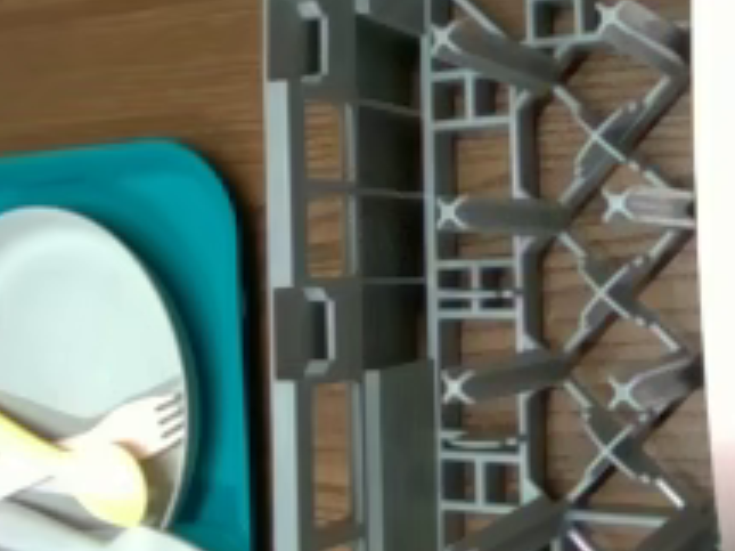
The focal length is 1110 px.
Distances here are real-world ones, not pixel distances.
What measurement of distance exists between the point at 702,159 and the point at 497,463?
0.245 m

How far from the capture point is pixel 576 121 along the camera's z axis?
400 millimetres

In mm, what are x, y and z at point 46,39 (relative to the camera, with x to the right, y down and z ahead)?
(-159, -118, 557)

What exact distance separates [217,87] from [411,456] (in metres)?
0.194

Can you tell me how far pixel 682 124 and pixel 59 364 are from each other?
312 millimetres

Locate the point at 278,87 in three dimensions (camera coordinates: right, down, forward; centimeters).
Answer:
(-2.8, -6.1, 35.7)

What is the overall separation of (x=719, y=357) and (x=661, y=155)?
0.681 ft

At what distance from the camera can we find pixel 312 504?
35.8cm

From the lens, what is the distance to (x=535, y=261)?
0.406m

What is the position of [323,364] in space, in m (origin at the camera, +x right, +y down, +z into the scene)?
(-0.014, 0.029, 0.366)

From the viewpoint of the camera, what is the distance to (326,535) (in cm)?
36.9

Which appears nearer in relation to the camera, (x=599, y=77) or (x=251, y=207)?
(x=599, y=77)

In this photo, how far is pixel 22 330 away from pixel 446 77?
25.7cm

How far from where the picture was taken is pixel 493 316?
0.411 meters

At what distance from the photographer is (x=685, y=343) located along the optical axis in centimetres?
38.1

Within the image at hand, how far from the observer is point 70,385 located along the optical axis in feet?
1.742

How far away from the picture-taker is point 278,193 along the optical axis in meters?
0.356

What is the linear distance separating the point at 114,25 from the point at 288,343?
0.804 ft

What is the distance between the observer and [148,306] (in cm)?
50.4
